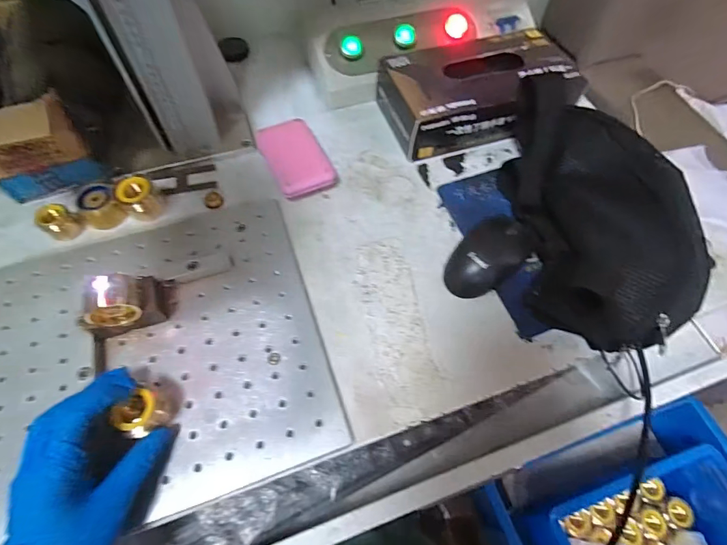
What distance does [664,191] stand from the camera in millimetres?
381

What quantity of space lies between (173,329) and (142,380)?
0.163ft

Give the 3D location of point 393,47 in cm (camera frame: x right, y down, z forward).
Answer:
(4.0, -30.0, 51.4)

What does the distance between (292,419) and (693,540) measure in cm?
59.8

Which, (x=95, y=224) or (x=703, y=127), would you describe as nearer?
(x=95, y=224)

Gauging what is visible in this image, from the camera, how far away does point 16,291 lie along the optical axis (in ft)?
1.217

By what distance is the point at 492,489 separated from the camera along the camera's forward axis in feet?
1.700

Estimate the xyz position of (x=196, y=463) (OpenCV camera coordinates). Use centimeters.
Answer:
(-13.2, 15.0, 31.1)

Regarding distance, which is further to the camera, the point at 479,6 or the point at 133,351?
the point at 479,6

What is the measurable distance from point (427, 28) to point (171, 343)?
0.500 meters

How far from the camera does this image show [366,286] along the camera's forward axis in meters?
0.401

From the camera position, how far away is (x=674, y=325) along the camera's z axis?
0.373 m

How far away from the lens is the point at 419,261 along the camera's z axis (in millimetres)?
414

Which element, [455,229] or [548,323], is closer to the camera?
[548,323]

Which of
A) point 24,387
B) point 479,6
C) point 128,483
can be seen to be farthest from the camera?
point 479,6

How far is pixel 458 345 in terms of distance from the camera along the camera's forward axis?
0.378 meters

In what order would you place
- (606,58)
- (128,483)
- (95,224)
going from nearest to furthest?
(128,483) → (95,224) → (606,58)

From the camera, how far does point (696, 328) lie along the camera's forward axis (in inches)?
17.63

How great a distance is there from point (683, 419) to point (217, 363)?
66.4 centimetres

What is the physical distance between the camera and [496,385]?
362 millimetres

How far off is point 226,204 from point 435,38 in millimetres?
356

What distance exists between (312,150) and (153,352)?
26.8cm

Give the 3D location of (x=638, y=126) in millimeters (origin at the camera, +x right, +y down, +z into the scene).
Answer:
(501, -267, 720)
